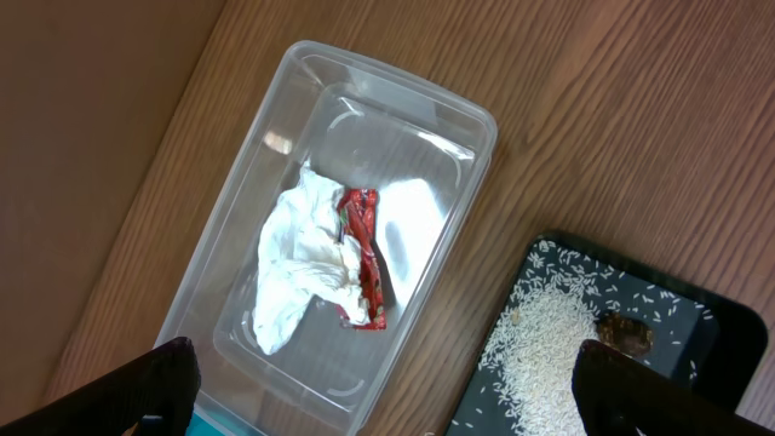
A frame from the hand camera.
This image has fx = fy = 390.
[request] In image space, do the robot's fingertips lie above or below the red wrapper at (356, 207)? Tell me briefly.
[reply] The robot's fingertips appear below the red wrapper at (356, 207) in the 2D image.
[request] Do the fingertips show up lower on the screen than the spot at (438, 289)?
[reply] Yes.
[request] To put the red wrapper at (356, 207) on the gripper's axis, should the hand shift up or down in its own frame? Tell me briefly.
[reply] You'd move down.
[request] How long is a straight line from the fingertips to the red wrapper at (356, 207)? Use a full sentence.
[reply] From the end effector fingertips to the red wrapper at (356, 207) it is 298 millimeters.
